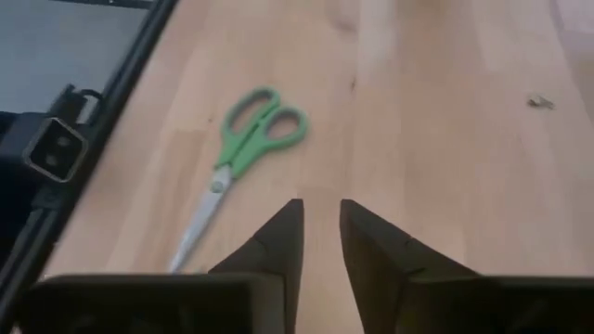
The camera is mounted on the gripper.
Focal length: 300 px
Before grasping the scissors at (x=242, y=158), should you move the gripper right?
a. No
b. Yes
a
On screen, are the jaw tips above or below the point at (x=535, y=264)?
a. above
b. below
a
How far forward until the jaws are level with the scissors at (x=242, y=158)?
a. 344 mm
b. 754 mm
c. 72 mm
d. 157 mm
d
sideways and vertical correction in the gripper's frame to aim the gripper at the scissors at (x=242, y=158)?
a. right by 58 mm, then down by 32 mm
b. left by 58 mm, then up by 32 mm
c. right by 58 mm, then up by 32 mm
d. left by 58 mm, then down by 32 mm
d
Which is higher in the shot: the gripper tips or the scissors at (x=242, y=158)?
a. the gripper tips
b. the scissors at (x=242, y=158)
b
